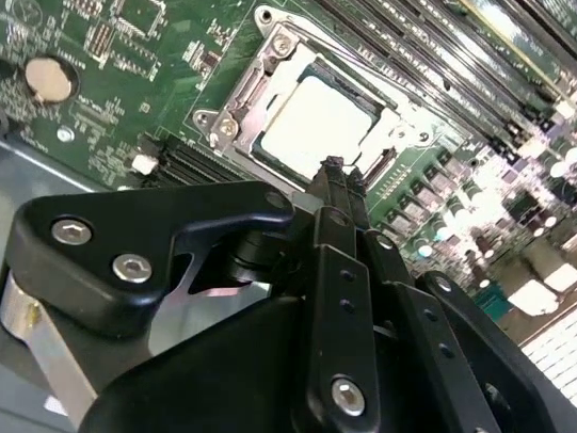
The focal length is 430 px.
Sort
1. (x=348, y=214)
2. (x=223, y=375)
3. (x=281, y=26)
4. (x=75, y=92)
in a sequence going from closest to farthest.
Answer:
(x=223, y=375) < (x=348, y=214) < (x=281, y=26) < (x=75, y=92)

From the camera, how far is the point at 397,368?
8.2 cm

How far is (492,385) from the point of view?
9.3 centimetres

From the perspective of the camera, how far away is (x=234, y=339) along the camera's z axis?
2.84 inches

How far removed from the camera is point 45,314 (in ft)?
0.232

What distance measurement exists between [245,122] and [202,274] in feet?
0.365

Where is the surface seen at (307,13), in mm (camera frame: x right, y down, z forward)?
(8, -87, 180)

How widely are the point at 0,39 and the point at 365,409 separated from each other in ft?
0.716

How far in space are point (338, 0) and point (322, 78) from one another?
1.28 inches

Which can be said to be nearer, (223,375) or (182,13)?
(223,375)

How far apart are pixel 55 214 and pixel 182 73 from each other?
138 mm

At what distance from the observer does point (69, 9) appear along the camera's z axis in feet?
0.603

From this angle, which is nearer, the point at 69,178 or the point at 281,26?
the point at 281,26

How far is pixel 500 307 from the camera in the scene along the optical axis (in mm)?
252

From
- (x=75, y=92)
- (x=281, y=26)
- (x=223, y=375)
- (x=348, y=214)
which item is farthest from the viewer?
(x=75, y=92)

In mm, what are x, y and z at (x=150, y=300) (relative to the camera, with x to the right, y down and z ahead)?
(-22, 14, 70)

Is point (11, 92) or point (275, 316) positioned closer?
point (275, 316)

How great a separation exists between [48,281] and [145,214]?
0.022 m

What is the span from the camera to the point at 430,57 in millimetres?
187

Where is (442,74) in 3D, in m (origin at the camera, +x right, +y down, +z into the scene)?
(0.070, -0.065, 0.190)

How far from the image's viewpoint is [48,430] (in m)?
0.132

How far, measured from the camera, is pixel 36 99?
200mm

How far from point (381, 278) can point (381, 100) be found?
0.116 m
